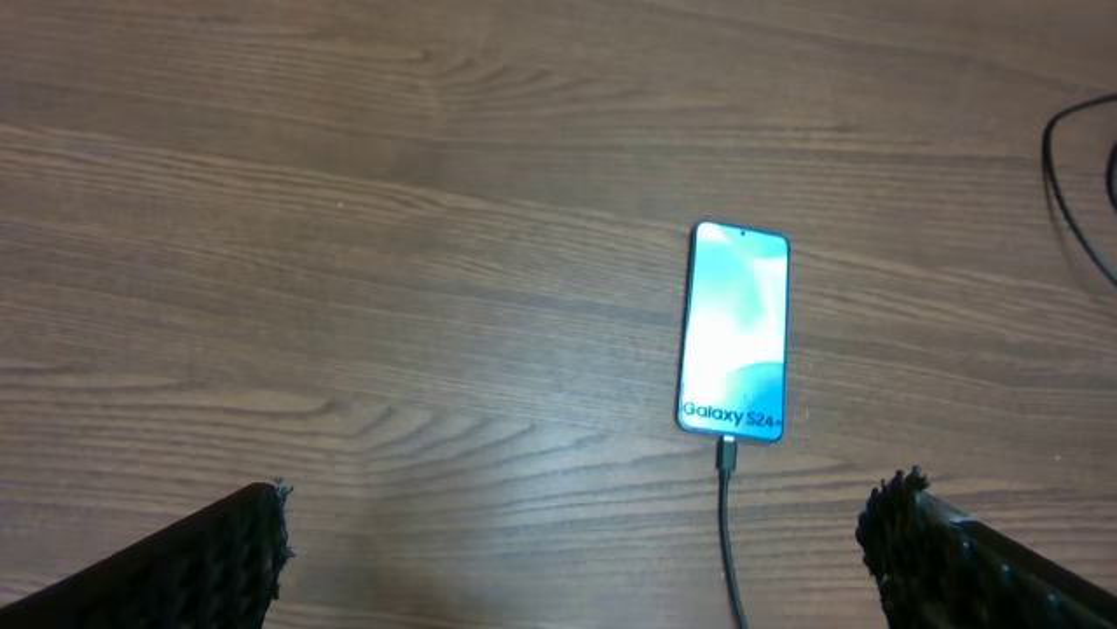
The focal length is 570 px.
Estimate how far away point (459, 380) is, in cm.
38.5
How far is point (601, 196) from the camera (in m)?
0.44
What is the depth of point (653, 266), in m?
0.43
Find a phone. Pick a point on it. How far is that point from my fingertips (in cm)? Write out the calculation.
Where the fingertips would meet: pixel (554, 516), depth ~ 9.5 cm
Phone: pixel (735, 329), depth ~ 41.2 cm
Ahead = object depth - fingertip depth = 41.2 - 9.5 = 31.7 cm
Right of the fingertips ~ 12.9 cm
Down from the fingertips ~ -2.4 cm
Straight-line distance = sqrt(ahead**2 + right**2 + down**2) = sqrt(31.7**2 + 12.9**2 + (-2.4)**2) = 34.3 cm
